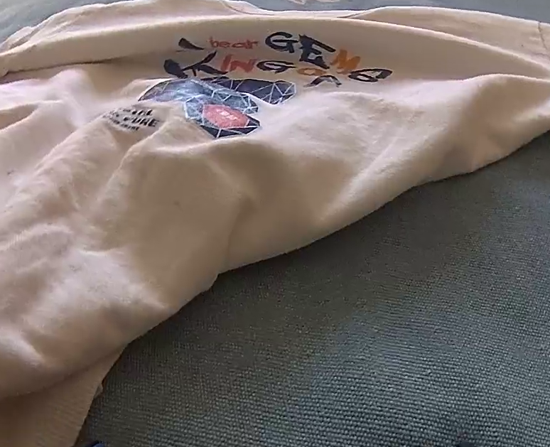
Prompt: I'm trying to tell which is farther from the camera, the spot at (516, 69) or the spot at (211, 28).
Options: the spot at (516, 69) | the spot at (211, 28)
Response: the spot at (211, 28)

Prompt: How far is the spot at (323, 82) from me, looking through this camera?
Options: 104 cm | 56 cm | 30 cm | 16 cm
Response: 30 cm

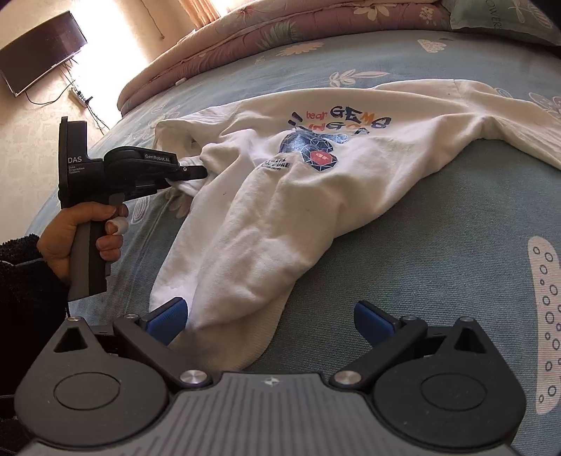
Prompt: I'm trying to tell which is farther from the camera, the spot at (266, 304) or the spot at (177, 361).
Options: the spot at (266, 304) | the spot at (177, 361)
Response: the spot at (266, 304)

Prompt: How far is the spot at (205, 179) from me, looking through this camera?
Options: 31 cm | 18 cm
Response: 31 cm

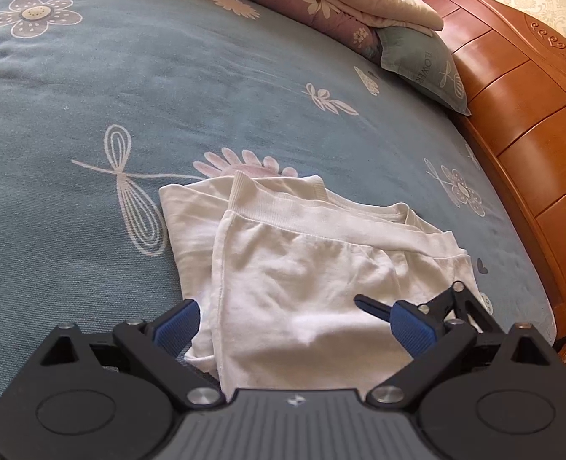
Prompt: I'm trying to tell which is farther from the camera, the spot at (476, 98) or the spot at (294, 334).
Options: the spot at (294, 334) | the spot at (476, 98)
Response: the spot at (476, 98)

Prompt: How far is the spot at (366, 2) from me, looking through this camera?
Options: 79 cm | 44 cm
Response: 79 cm

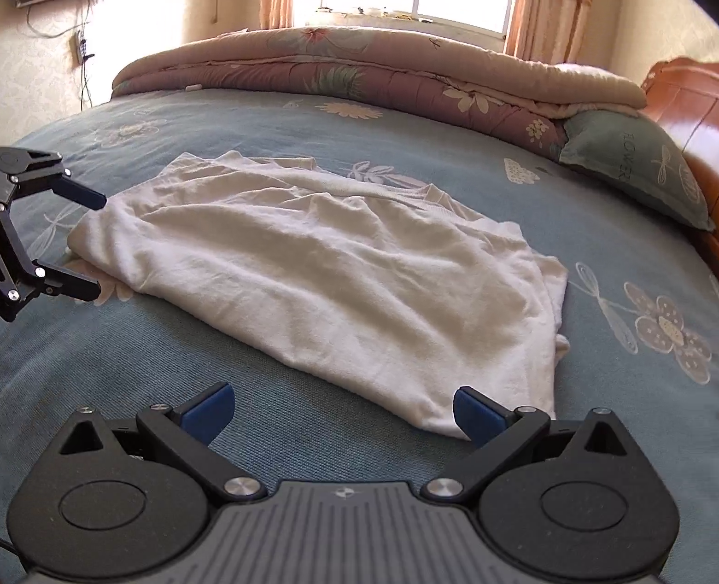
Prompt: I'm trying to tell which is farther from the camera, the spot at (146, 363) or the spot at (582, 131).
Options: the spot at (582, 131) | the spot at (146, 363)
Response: the spot at (582, 131)

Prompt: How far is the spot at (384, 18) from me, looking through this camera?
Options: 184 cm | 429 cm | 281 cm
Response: 184 cm

